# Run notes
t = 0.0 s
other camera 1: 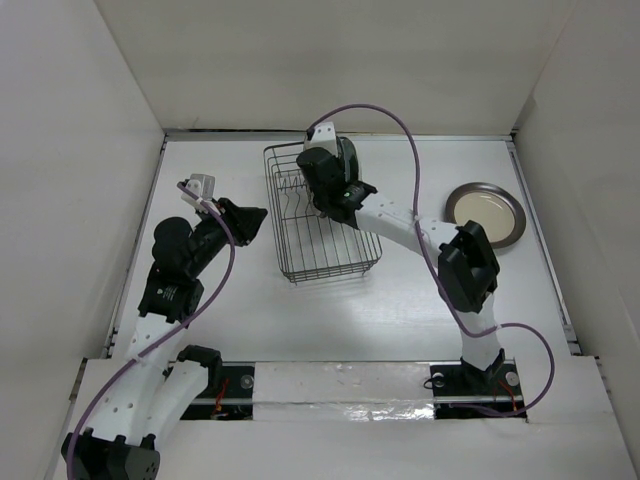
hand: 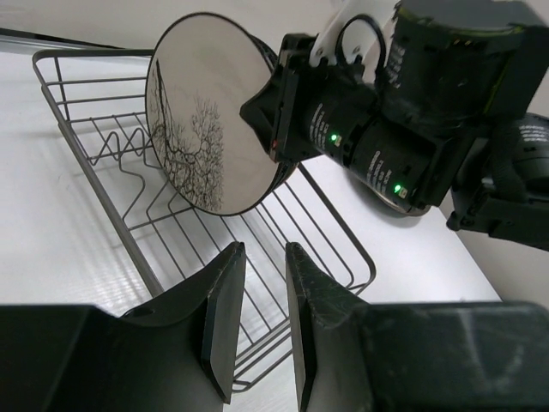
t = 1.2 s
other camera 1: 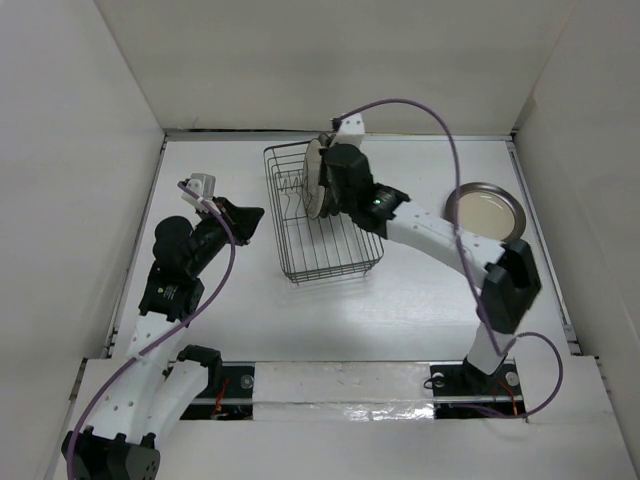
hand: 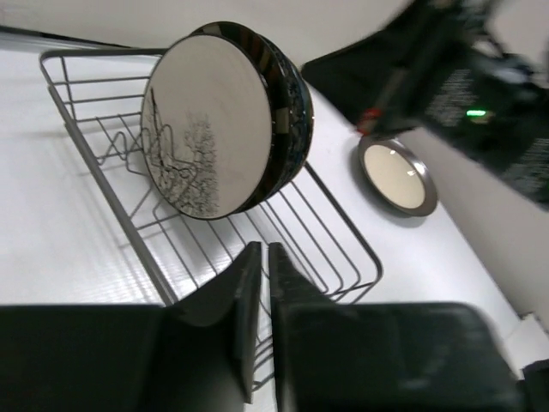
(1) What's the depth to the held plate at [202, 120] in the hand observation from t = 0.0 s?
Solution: 38 centimetres
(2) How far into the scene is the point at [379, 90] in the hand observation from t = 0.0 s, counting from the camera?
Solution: 19 centimetres
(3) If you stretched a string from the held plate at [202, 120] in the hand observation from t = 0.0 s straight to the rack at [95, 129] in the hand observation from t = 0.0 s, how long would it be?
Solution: 19 centimetres
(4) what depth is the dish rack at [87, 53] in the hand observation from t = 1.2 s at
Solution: 38 centimetres
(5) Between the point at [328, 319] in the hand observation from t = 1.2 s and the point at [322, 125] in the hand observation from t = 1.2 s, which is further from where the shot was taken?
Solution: The point at [322, 125] in the hand observation from t = 1.2 s
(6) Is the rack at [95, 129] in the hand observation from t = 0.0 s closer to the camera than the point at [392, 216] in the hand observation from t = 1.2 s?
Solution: Yes
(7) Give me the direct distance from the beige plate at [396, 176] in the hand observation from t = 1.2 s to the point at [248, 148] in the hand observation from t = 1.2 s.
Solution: 49 centimetres
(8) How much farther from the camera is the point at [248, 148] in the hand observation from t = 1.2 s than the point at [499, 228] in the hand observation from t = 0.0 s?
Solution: 17 centimetres
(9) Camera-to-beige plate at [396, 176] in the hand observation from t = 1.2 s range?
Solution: 75 centimetres
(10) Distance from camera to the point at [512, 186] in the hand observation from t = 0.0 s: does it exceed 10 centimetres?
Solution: Yes
